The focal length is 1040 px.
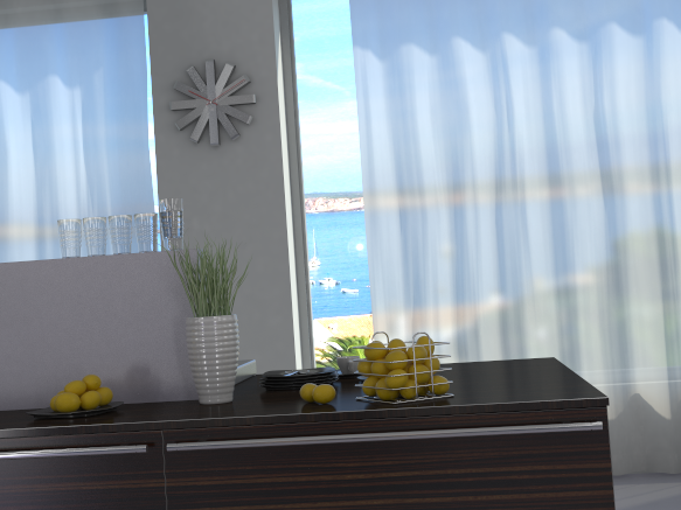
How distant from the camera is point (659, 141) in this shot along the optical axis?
19.1ft

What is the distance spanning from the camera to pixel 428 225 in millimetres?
5972

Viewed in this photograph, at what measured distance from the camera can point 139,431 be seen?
2606 millimetres

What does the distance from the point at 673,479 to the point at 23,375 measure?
12.6ft

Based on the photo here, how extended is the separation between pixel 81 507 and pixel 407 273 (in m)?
3.52

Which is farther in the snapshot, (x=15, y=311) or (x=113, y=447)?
(x=15, y=311)

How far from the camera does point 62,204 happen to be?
20.3 feet

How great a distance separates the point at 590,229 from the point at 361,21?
1.78 metres

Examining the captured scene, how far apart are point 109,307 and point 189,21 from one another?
131 inches

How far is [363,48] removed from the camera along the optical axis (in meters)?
6.02

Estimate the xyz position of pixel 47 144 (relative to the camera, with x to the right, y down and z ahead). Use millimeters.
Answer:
(-1768, -669, 6206)

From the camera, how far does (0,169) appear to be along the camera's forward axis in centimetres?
624

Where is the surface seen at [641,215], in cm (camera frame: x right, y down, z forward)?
(168, -22, 581)

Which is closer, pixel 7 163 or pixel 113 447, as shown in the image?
pixel 113 447

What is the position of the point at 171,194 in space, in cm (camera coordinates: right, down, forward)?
(-99, -36, 603)

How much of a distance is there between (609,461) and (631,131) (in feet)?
12.1

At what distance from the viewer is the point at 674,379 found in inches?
228

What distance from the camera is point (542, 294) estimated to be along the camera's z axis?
5.86 m

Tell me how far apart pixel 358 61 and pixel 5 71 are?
215 cm

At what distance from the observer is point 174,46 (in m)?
6.05

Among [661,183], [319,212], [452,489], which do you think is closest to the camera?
[452,489]

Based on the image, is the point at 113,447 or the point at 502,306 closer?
the point at 113,447

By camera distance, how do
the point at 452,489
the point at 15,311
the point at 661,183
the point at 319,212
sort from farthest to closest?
the point at 319,212
the point at 661,183
the point at 15,311
the point at 452,489
